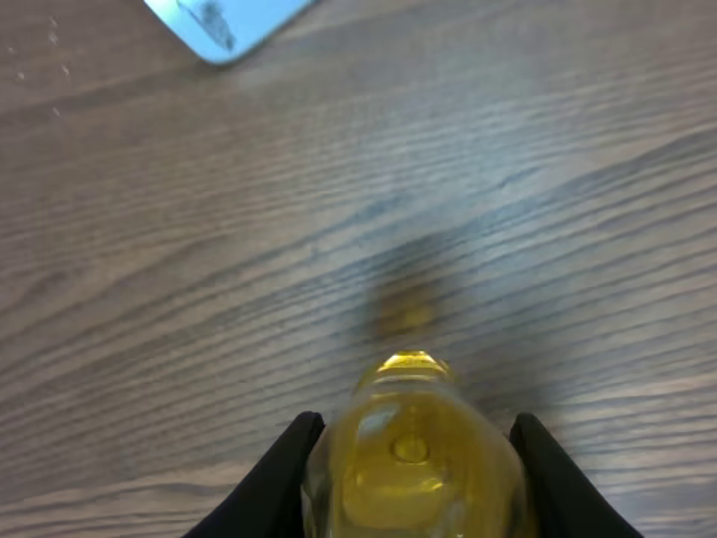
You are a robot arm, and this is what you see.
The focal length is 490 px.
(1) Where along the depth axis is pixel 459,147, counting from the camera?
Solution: About 9.6 in.
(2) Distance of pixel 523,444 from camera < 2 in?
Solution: Nope.
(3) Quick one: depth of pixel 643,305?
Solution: Somewhere near 9.1 in.
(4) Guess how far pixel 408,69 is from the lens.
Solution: About 9.7 in from the camera.
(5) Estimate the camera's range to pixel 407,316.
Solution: I'd say 9.8 in.
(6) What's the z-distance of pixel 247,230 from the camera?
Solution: Approximately 10.3 in.
